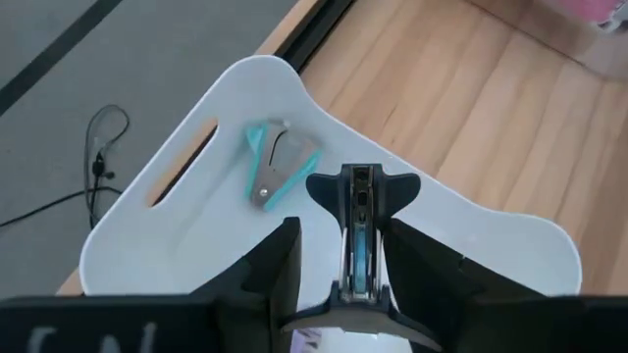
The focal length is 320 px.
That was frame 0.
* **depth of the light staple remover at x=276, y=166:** 21 centimetres.
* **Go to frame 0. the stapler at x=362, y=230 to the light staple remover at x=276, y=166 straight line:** 13 centimetres.
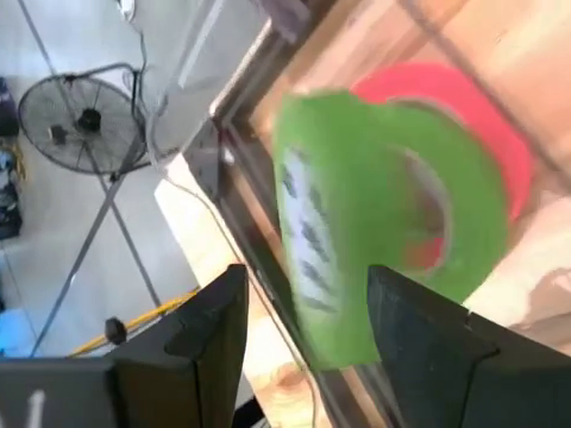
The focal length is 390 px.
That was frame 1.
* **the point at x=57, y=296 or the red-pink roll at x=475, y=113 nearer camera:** The red-pink roll at x=475, y=113.
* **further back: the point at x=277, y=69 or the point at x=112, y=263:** The point at x=112, y=263.
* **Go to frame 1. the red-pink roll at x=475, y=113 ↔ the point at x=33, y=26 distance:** 347 centimetres.
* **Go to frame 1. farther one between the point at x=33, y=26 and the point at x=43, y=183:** The point at x=43, y=183.
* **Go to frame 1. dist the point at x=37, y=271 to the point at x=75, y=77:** 300 centimetres.
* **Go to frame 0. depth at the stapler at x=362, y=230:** 9 centimetres.
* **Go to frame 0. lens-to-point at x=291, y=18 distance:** 24 centimetres.
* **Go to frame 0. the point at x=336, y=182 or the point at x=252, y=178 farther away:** The point at x=252, y=178.
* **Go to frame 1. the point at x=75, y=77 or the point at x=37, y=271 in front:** The point at x=75, y=77.
